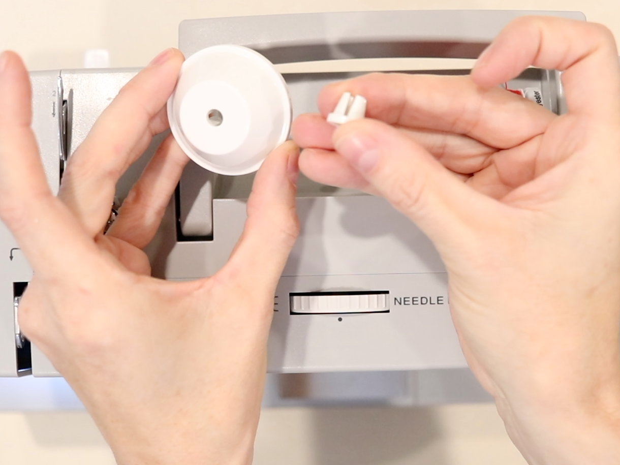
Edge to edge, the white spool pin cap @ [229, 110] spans 4.0 cm.
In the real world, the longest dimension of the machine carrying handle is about 15.1 cm.
